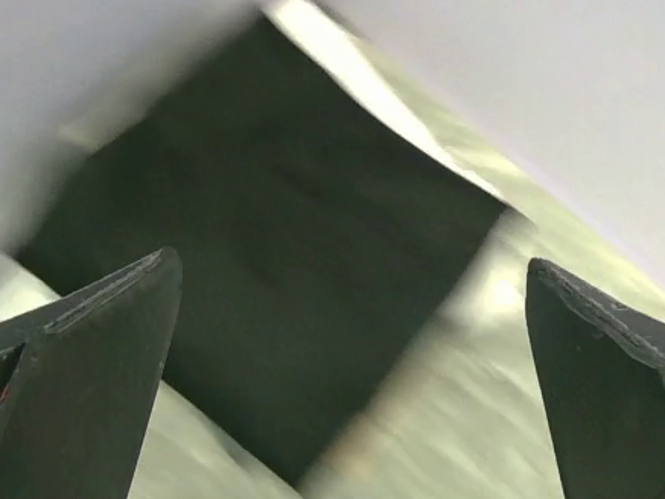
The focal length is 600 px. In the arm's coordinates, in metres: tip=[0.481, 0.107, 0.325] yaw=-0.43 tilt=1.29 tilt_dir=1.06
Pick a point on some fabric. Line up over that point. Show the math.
Fabric: at (324, 239)
Where the gripper would land: (269, 370)
Error right in the image: about 0.029 m
Error up in the image: about 0.081 m
Image right, in the arm's axes = (cos(yaw), sin(yaw)) = (cos(-0.43), sin(-0.43)) = (0.909, -0.417)
Image up, in the arm's axes = (-sin(yaw), cos(yaw)) = (0.417, 0.909)
Move = error right * image right + error up * image up = 0.029 * (0.909, -0.417) + 0.081 * (0.417, 0.909) = (0.060, 0.062) m
New position = tip + move = (0.481, 0.107) + (0.060, 0.062) = (0.541, 0.169) m
Distance to move = sqrt(0.060^2 + 0.062^2) = 0.086 m
Lined up before moving (within 0.02 m)? 0.086 >= 0.02, so no
